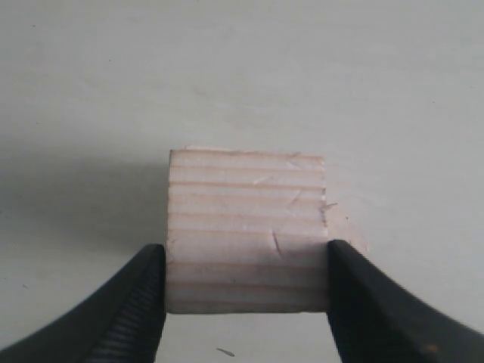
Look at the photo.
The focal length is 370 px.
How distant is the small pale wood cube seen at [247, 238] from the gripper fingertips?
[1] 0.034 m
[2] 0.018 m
2
